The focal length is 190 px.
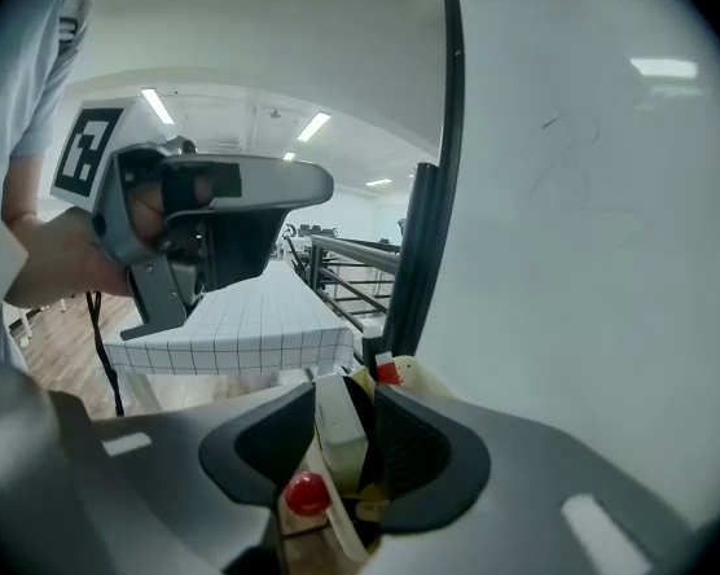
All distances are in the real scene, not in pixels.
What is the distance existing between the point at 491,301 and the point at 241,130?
17.865ft

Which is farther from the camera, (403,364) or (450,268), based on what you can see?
(403,364)

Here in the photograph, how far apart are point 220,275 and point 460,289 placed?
0.186 m

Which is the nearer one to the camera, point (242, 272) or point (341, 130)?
point (242, 272)

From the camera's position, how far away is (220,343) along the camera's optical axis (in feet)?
1.635

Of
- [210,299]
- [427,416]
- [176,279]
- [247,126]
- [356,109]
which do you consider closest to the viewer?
[427,416]

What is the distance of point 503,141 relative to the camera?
3.79 inches

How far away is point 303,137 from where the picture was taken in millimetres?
3091

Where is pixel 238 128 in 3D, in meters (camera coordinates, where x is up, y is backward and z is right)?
(3.523, -3.184, -2.635)

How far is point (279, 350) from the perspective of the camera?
0.603m

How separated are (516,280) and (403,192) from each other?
5357 millimetres

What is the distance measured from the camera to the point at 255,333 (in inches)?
22.17

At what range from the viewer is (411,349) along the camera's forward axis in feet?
0.592

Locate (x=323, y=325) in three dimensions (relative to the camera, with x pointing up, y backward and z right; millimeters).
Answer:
(-138, -688, -132)

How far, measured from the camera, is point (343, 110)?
142.1 cm

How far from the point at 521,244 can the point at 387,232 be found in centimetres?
524.1

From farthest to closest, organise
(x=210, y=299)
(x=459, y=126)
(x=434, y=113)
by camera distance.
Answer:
(x=434, y=113)
(x=210, y=299)
(x=459, y=126)

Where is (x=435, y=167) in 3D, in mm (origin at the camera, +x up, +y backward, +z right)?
(100, -144, 64)

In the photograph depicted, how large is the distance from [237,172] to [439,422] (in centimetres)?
15.2

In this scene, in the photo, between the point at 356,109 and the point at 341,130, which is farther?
the point at 341,130

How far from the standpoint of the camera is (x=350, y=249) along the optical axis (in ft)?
3.537

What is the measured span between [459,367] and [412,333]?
5.2 centimetres

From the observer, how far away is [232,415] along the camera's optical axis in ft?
0.172
